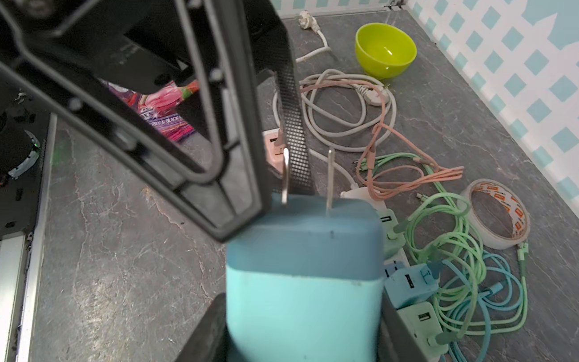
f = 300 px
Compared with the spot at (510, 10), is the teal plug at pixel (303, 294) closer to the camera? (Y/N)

Y.

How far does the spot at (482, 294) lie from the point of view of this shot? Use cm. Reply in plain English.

Somewhere near 37.1 centimetres.

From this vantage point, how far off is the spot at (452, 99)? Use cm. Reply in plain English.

The depth is 54.5 centimetres.

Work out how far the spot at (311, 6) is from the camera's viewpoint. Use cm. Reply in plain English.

Somewhere near 68.1 centimetres.

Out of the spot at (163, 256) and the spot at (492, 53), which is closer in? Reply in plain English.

The spot at (163, 256) is in front.

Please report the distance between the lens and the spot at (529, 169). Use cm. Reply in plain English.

Depth: 48.7 centimetres.

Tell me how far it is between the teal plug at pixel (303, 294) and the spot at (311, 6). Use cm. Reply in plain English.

I'd say 73.1 centimetres.

